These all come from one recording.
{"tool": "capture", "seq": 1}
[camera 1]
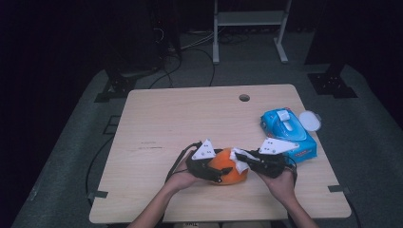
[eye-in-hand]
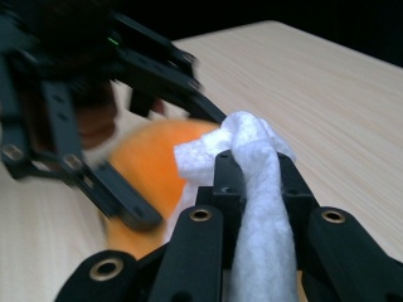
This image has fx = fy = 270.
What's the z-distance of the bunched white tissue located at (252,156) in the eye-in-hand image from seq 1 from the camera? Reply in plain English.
93 mm or so.

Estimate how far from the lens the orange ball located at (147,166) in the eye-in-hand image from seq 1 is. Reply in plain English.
Approximately 129 mm.

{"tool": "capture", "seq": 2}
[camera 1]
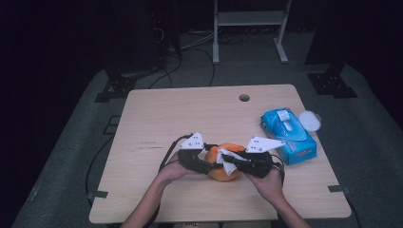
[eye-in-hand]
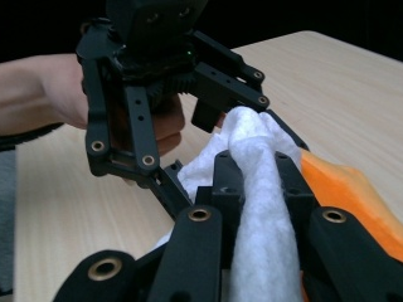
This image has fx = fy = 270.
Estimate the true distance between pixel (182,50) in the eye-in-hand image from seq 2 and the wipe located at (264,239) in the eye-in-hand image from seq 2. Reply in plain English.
I get 137 mm.

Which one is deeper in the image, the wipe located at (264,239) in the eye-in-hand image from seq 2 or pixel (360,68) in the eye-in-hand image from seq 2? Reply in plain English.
Pixel (360,68) in the eye-in-hand image from seq 2 is further.

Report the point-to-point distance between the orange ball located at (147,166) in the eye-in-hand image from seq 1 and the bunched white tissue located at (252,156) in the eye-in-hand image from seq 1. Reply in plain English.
roughly 56 mm

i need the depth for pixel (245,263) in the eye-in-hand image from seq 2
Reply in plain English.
It's 61 mm away.

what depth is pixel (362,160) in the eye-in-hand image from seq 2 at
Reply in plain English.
It's about 285 mm away.

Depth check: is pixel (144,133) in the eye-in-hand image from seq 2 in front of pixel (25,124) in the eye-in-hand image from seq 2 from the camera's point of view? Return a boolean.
True

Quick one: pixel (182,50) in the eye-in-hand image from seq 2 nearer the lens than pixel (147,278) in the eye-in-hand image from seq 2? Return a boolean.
False

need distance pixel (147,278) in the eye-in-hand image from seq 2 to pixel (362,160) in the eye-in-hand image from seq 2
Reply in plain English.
They're about 291 mm apart.

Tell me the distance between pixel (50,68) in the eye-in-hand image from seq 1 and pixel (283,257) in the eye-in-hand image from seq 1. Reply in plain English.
About 139 mm apart.

